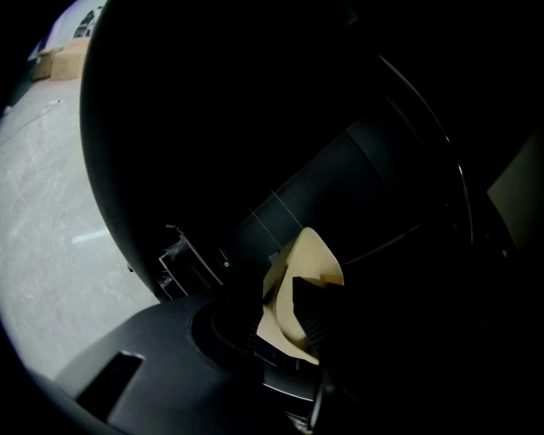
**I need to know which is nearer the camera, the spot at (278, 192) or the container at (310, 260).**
container at (310, 260)

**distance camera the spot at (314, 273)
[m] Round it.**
0.19

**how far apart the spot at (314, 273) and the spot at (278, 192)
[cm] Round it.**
19

